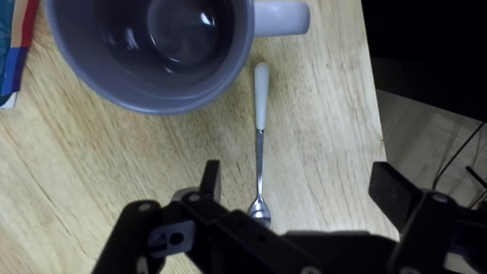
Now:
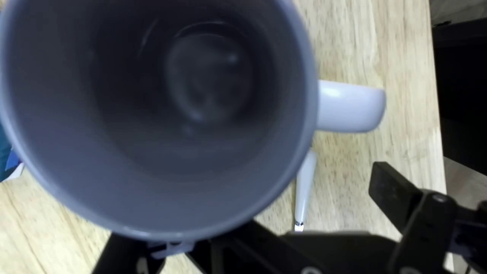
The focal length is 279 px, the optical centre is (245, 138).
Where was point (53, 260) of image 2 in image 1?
[53, 183]
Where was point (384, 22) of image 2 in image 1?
out of view
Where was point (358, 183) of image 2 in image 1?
[305, 94]
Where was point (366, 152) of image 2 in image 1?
[310, 65]
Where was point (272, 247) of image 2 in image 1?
on the gripper
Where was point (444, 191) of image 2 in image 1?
[374, 96]
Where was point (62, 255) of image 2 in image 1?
[60, 177]
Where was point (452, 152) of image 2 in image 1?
[402, 88]
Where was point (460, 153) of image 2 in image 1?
[408, 88]
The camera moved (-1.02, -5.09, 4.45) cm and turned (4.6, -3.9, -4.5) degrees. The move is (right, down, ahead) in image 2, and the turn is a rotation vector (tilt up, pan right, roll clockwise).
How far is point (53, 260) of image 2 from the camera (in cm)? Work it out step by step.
Match in image 1: (53, 183)
Lens distortion: small
With the camera's turn undone = (53, 183) rotated by (-4.6, 3.9, 4.5) degrees = (74, 190)
Shift in y = 190 - 260 = -70 px
Pixels from centre = 190 - 138 = 52 px
Depth = (focal length · move down - pixels from centre · move ahead) / shift = (279 · (-5.09) - 52 · 4.45) / (-70) = (-1420.11 - 231.4) / (-70) = -1651.51 / (-70) = 23.6 cm
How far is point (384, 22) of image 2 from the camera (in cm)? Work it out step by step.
Match in image 1: out of view, so can't triangulate
Depth by eye ≈ 18.8 cm
